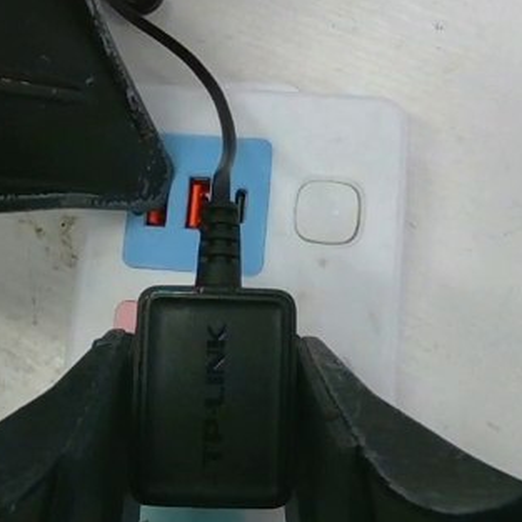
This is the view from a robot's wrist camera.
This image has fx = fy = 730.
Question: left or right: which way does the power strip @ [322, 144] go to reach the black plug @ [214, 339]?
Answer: left

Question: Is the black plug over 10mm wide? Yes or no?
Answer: Yes

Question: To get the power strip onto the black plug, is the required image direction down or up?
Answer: down

